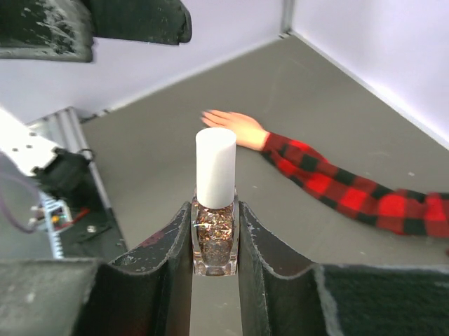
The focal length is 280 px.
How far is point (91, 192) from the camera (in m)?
0.575
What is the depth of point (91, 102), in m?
0.774
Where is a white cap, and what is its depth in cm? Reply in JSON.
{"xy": [215, 143], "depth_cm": 9.9}
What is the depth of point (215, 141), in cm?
10.0
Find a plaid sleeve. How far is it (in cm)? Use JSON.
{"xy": [403, 211], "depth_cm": 47.4}
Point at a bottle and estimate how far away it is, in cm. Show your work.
Pixel: (215, 220)
Edge pixels: (215, 127), (215, 275)
Size in pixels = 275 - 127 = 148 px
True size ≈ 6.3 cm
Distance = focal length · true size / size in pixels = 280 · 6.3 / 148 = 11.9 cm
